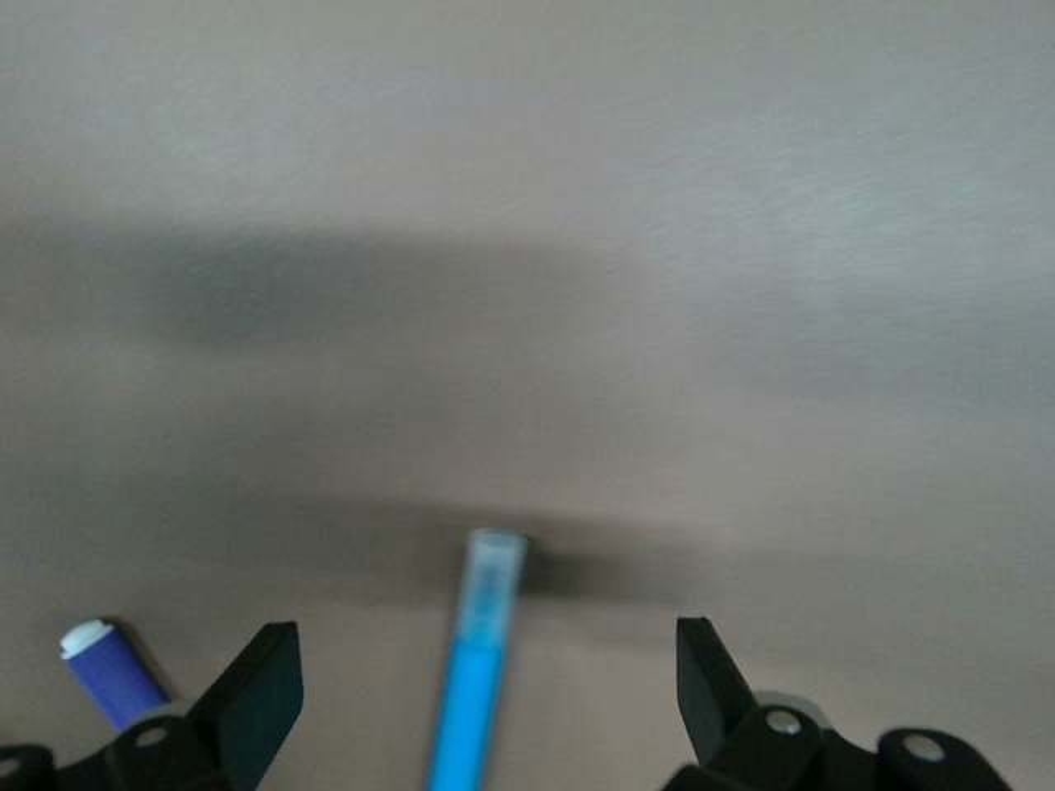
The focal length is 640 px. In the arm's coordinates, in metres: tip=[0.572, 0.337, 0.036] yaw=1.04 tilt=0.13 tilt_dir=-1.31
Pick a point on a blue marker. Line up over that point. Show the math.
Blue marker: at (497, 552)
Spot straight below the gripper: (505, 567)
Offset right in the picture ≈ -0.003 m
Offset up in the picture ≈ 0.005 m
Picture right, in the arm's axes = (cos(yaw), sin(yaw)) = (cos(1.04), sin(1.04)) = (0.506, 0.862)
Picture up, in the arm's axes = (-sin(yaw), cos(yaw)) = (-0.862, 0.506)
Move = offset right × picture right + offset up × picture up = -0.003 × (0.506, 0.862) + 0.005 × (-0.862, 0.506) = (-0.006, 0.000) m
New position = tip + move = (0.572, 0.337) + (-0.006, 0.000) = (0.566, 0.337) m
Length of the move = √((-0.006)² + 0.000²) = 0.006 m
Lined up before moving (within 0.02 m)? 0.006 < 0.02, so yes
